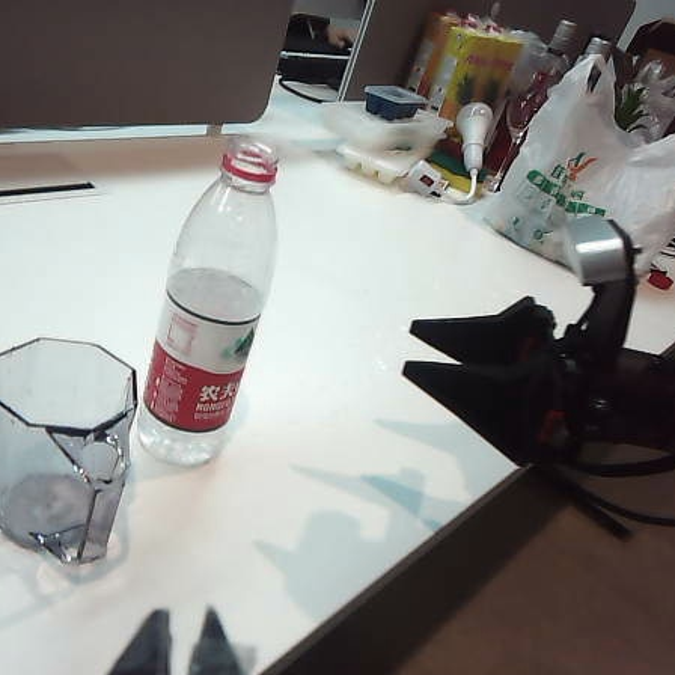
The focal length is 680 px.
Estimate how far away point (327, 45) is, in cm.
189.8
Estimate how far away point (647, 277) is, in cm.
107.1
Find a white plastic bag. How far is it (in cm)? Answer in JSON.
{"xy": [579, 166], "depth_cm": 99.9}
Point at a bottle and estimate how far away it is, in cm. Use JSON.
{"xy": [220, 264], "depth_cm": 39.9}
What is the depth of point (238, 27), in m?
1.003
